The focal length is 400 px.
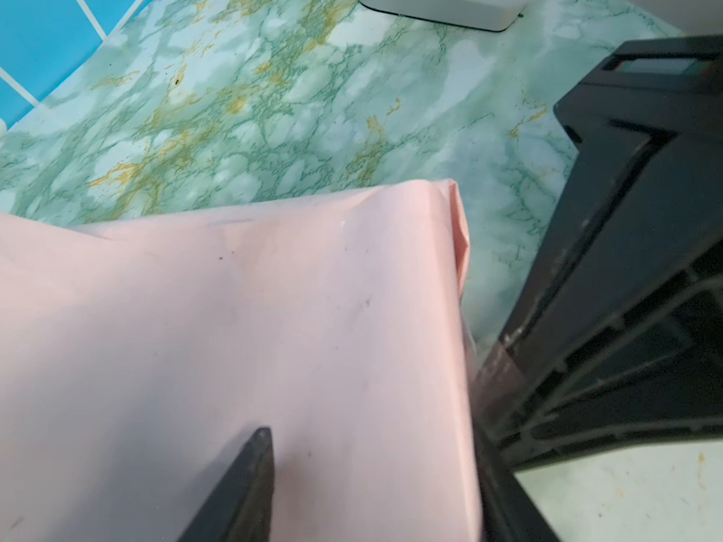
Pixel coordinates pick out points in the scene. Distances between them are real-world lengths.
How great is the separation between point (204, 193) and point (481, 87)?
0.17m

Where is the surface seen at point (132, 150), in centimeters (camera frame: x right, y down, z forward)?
(-15.6, -7.9, 27.0)

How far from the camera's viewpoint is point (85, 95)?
12.09 inches

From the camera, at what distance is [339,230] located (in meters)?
0.11

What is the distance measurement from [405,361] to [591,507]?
0.336ft

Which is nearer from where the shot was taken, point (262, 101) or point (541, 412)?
point (541, 412)

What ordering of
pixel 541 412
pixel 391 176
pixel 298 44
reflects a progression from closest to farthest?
pixel 541 412 → pixel 391 176 → pixel 298 44

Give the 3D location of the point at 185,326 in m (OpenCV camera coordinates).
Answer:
(-0.050, 0.014, 0.117)

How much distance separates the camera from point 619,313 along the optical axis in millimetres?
77

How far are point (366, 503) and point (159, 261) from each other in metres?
0.09

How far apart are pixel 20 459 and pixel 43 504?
0.49 inches

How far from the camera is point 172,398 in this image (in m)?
0.11

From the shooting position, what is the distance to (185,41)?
0.31m

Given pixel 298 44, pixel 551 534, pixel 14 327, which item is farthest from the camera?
pixel 298 44

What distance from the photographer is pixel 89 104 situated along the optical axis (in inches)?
11.84

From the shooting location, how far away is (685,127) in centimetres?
7.4

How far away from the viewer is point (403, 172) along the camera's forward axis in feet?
0.70

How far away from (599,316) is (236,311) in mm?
89

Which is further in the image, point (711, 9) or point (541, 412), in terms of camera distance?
point (541, 412)

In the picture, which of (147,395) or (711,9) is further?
(147,395)

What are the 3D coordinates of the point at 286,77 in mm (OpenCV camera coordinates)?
(-51, -125, 265)

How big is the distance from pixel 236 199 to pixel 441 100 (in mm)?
131

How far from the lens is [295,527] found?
9.2 centimetres
